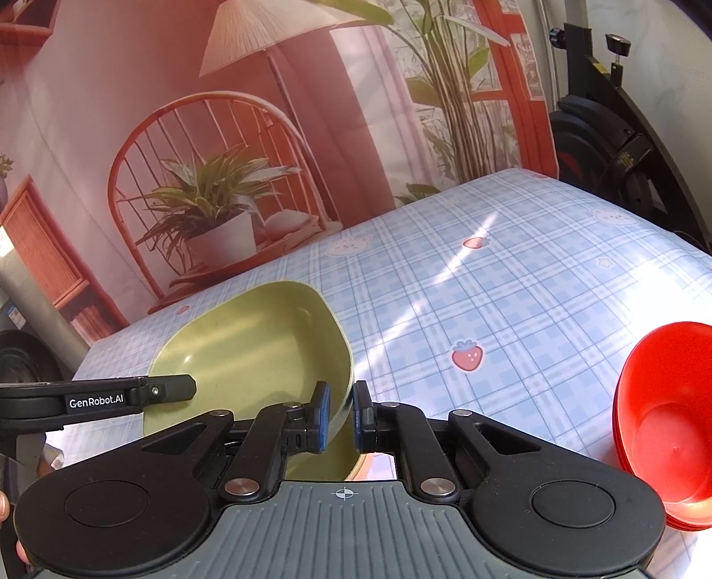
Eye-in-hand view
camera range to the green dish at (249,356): 21.8 cm.
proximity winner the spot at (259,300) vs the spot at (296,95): The spot at (259,300).
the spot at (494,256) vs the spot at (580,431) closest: The spot at (580,431).
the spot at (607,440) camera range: 14.5 cm.
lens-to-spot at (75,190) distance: 48.5 cm.
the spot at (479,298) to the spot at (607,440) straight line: 17.3 cm.
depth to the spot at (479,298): 28.6 cm.
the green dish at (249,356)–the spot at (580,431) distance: 22.5 cm.
